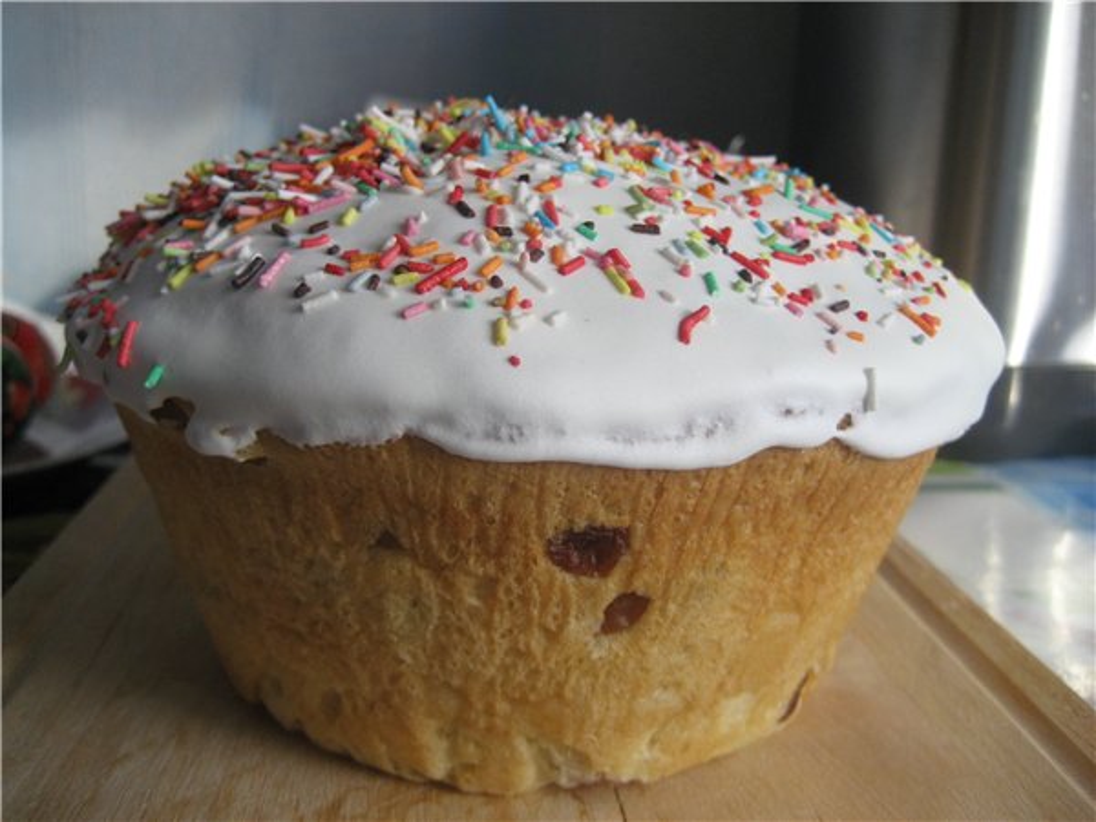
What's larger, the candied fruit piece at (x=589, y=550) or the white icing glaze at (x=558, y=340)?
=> The white icing glaze.
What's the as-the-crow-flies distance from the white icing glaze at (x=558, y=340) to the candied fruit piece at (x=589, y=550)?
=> Roughly 3.7cm.
